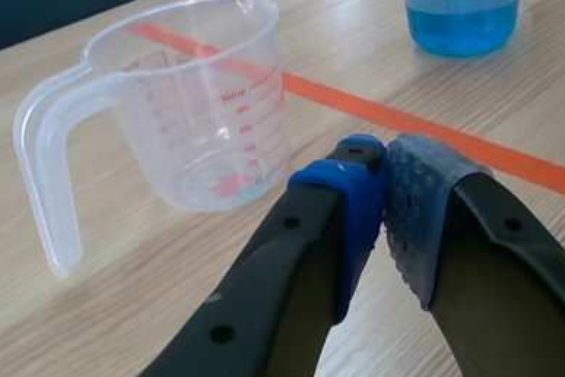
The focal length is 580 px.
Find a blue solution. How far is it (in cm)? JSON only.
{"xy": [460, 16], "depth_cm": 37.9}
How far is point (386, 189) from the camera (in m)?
0.13
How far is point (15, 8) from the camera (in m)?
0.63
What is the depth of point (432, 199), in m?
0.11
